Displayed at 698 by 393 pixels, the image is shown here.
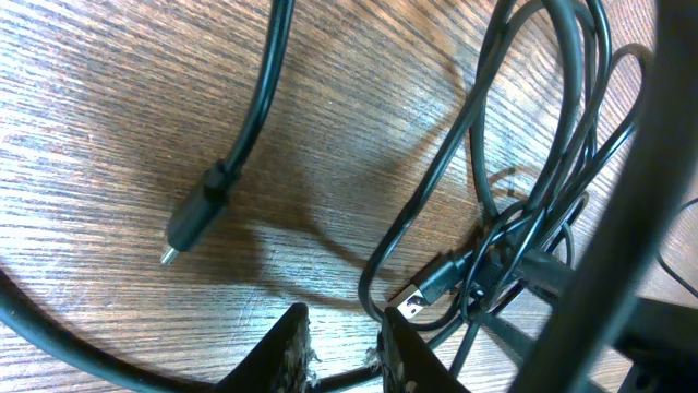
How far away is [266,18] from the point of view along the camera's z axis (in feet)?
0.254

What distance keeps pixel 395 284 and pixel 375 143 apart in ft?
0.188

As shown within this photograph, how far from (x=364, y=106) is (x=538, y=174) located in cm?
10.2

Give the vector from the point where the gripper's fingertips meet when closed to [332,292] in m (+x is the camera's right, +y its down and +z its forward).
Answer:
(-0.005, -0.002, 0.022)

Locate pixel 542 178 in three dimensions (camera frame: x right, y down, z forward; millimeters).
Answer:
(82, -8, 149)

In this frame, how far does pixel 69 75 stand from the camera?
0.063m

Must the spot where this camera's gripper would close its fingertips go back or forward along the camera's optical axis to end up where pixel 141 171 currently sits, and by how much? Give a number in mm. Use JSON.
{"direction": "back", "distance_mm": 20}

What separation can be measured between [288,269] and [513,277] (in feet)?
0.309

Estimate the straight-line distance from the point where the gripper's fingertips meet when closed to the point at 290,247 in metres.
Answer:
0.026

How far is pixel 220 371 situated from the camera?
0.106 m

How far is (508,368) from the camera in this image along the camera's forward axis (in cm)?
22.5

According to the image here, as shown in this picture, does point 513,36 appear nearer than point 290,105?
No

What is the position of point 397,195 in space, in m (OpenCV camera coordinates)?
(0.016, -0.001, 0.118)

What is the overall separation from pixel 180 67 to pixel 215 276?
0.171 feet

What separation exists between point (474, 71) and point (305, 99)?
6.1 cm

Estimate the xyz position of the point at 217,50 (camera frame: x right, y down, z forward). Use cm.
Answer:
(-2.8, -3.1, 7.5)

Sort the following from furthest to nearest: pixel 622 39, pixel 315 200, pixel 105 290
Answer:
pixel 622 39 > pixel 315 200 > pixel 105 290

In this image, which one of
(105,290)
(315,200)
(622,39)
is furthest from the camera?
(622,39)

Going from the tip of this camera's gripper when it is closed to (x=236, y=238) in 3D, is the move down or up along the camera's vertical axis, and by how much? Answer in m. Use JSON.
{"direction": "up", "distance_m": 0.023}

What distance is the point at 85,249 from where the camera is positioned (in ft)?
0.246

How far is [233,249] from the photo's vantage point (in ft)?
0.306

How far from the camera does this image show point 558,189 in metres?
0.150

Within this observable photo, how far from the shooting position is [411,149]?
113mm

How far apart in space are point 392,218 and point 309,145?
42mm

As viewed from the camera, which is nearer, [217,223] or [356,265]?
[217,223]

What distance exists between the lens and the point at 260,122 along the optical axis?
0.277ft

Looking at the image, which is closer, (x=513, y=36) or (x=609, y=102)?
(x=513, y=36)
